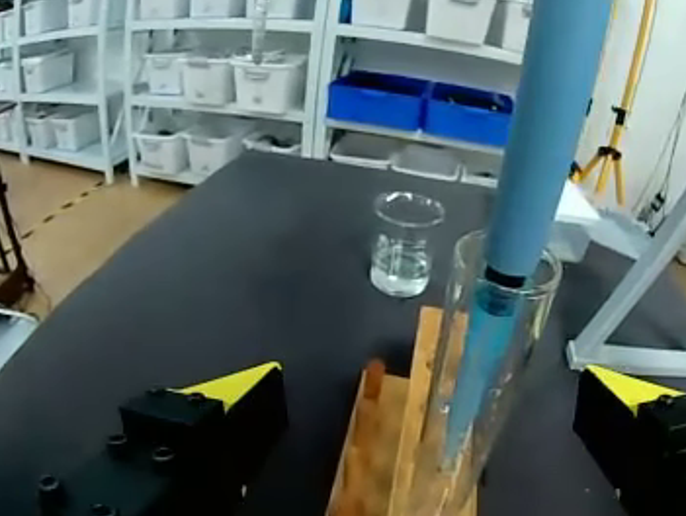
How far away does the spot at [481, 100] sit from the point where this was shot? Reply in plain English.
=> The estimated depth of the spot at [481, 100] from the camera is 1935 mm.
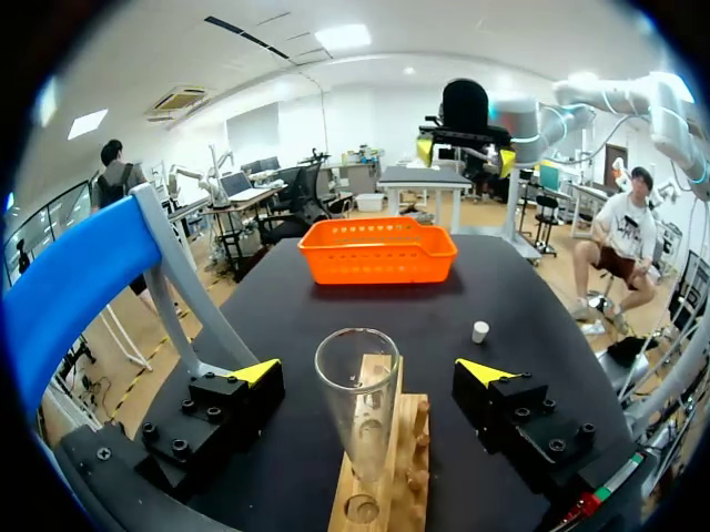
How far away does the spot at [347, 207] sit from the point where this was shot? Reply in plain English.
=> The estimated depth of the spot at [347, 207] from the camera is 2022 mm.
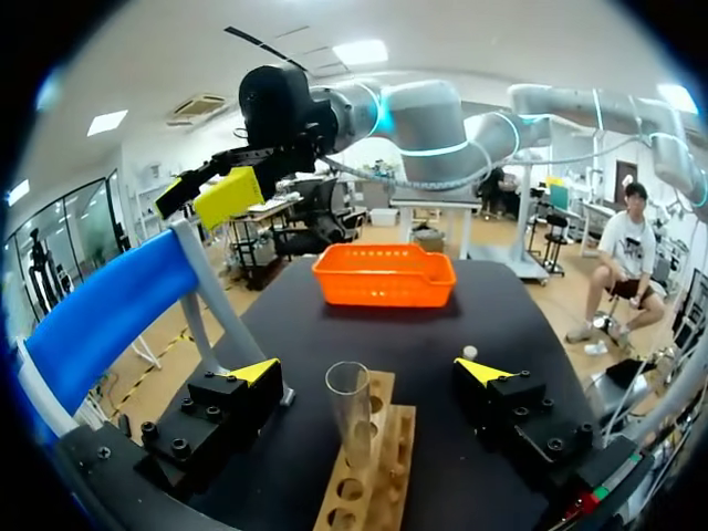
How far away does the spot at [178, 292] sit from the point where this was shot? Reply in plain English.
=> The estimated depth of the spot at [178, 292] from the camera is 177 mm.
